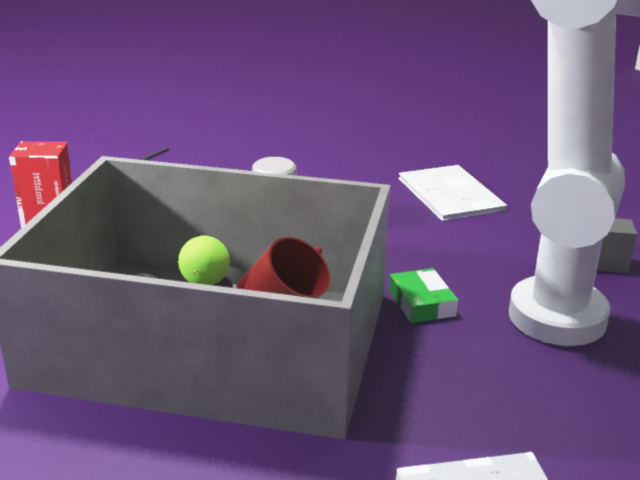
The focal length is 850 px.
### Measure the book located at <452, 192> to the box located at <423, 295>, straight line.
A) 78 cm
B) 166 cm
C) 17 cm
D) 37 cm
D)

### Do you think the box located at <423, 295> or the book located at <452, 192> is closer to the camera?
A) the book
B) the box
B)

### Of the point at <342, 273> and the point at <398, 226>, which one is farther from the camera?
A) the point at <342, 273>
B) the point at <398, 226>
B)

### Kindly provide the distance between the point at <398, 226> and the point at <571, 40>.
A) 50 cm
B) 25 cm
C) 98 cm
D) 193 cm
A)

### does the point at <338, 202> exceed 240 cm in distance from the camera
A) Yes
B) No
B)

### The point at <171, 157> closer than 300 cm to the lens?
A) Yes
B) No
A)

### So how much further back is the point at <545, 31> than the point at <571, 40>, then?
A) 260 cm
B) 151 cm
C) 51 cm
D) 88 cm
B)

